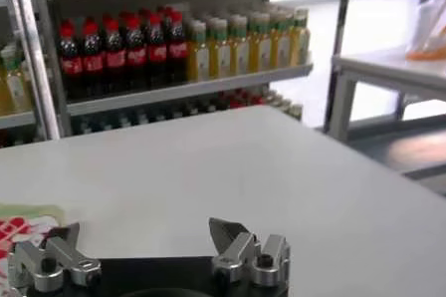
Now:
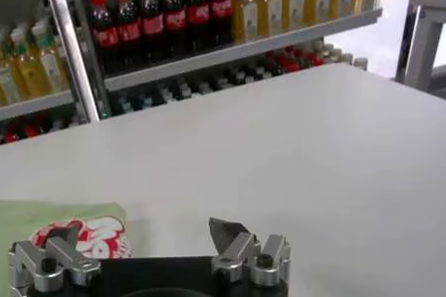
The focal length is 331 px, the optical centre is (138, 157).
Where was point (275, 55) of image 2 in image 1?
[225, 95]
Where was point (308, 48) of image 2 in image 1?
[255, 92]
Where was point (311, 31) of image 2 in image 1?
[254, 77]
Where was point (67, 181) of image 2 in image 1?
[18, 189]
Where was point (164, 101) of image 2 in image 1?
[123, 126]
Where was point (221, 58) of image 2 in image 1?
[176, 94]
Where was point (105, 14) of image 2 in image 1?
[71, 45]
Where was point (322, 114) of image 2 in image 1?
[242, 145]
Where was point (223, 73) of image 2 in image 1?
[180, 108]
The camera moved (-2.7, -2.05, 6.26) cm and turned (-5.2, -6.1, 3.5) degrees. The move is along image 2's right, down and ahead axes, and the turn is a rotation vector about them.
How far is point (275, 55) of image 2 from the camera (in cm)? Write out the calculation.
In image 1: (225, 95)
Lens distortion: small
Without the rotation = (225, 95) rotated by (5.2, 6.1, -3.5) degrees = (261, 54)
Parallax in x = 261 - 275 = -14 px
Pixels from centre = 261 - 138 = 123 px
Depth = (focal length · move right - pixels from centre · move ahead) / parallax = (331 · (-2.7) - 123 · 6.26) / (-14) = (-893.7 - 769.98) / (-14) = -1663.68 / (-14) = 118.8 cm
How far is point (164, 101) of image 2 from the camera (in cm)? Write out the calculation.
In image 1: (123, 126)
Lens distortion: small
Without the rotation = (123, 126) rotated by (5.2, 6.1, -3.5) degrees = (155, 95)
Parallax in x = 155 - 164 = -9 px, too small to triangulate
Depth ≈ 113.8 cm
